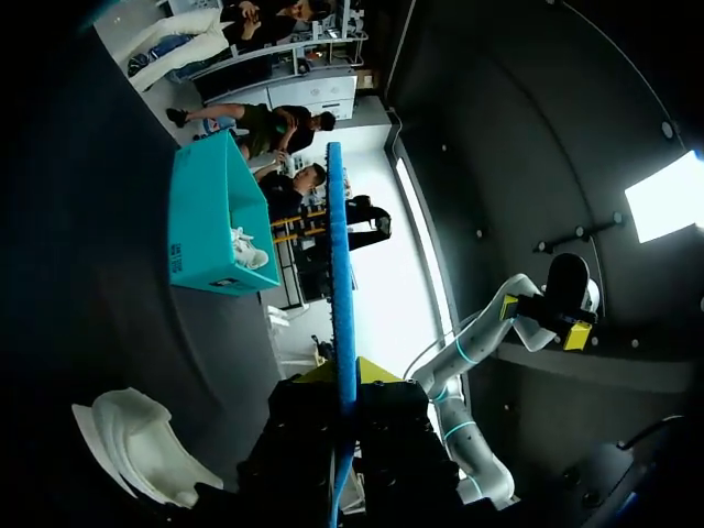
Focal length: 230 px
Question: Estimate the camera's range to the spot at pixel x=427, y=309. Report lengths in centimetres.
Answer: 332.1 cm

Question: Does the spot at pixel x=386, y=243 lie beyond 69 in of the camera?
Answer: yes

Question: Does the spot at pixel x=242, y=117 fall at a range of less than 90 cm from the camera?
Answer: no

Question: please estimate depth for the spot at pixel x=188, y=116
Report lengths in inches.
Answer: 52.8 in

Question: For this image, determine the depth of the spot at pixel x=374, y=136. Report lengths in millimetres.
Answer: 3420 mm

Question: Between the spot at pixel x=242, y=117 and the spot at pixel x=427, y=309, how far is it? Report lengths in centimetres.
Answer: 338.8 cm

